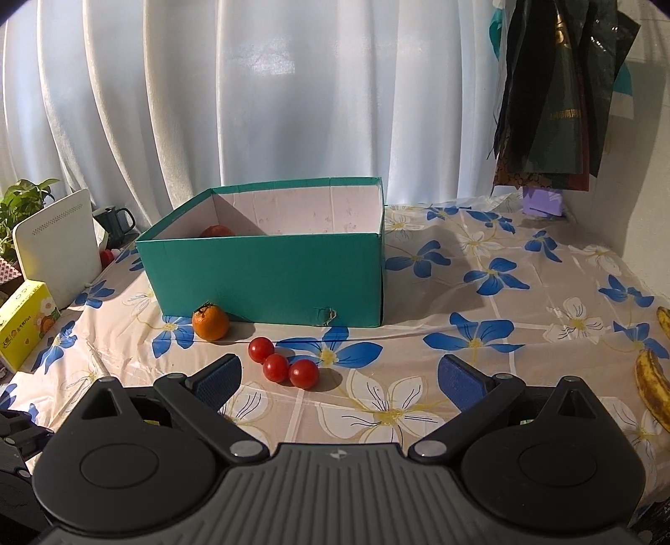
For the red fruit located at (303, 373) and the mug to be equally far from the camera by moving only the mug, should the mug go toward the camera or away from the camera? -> toward the camera
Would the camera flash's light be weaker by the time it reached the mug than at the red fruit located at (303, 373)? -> yes
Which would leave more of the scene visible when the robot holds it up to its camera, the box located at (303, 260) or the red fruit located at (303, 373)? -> the red fruit
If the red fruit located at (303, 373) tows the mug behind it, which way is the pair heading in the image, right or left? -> right
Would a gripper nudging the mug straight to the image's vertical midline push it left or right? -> right
